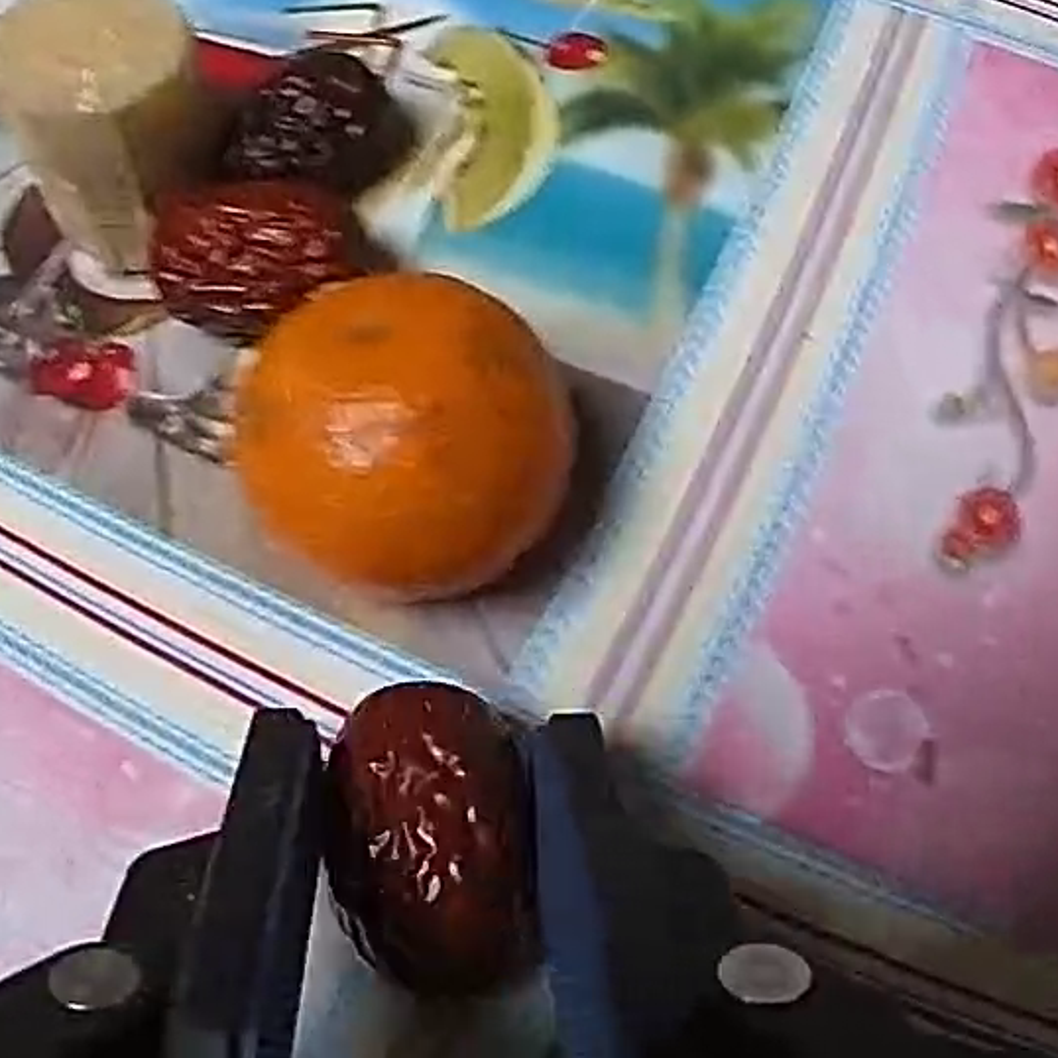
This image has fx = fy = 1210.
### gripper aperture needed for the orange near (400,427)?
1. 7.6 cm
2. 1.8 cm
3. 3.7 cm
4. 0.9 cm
3

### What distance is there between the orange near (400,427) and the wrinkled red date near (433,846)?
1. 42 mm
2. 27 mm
1

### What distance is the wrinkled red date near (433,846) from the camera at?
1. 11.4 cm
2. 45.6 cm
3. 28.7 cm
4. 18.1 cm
1

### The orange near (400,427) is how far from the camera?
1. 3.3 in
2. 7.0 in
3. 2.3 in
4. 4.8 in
4

